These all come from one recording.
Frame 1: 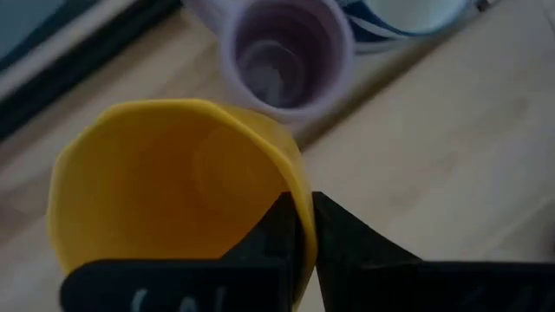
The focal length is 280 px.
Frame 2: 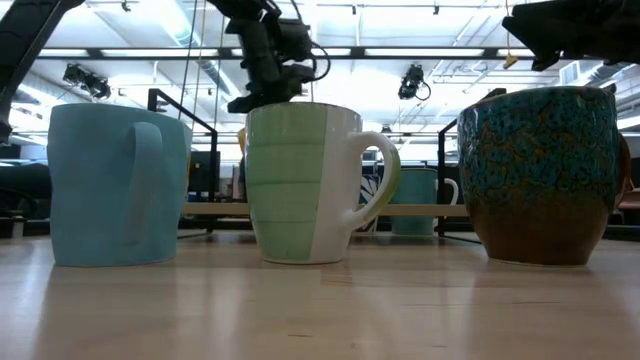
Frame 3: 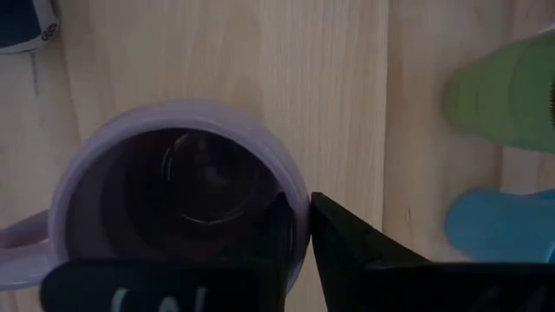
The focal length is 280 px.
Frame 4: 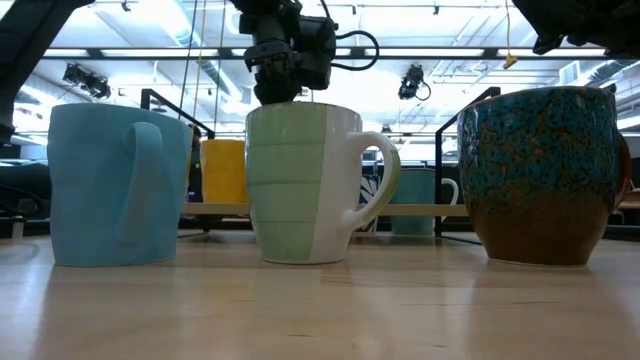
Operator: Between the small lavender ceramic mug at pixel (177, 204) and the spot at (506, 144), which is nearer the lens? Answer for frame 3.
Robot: The small lavender ceramic mug at pixel (177, 204).
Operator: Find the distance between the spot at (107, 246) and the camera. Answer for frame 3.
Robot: ~10.8 centimetres.
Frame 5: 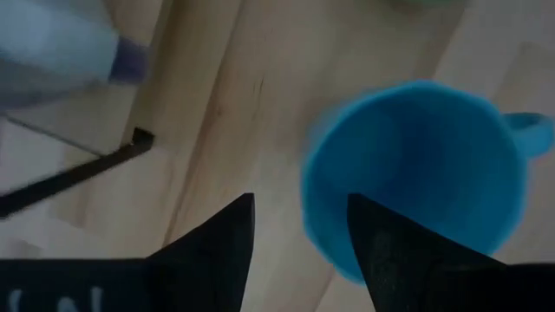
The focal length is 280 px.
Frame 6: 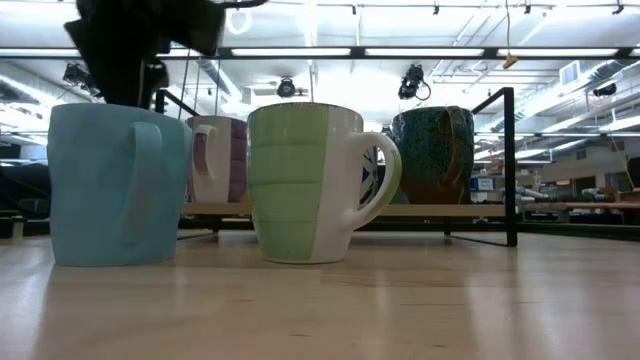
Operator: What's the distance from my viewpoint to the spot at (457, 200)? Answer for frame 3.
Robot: ~28.8 centimetres.
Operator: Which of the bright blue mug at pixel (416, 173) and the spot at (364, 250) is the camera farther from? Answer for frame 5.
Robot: The bright blue mug at pixel (416, 173).
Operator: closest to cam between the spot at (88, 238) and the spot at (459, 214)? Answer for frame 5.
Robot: The spot at (459, 214).
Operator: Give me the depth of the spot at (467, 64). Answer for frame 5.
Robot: ~19.1 centimetres.
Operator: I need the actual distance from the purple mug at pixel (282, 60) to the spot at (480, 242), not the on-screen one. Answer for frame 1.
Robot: ~26.1 centimetres.
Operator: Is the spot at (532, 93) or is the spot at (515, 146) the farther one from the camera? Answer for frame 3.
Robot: The spot at (515, 146).
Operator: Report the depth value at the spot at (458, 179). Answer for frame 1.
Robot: ~26.2 centimetres.
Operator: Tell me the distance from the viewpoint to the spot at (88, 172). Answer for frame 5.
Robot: ~12.8 centimetres.
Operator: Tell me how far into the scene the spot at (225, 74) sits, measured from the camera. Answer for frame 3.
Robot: ~18.3 centimetres.
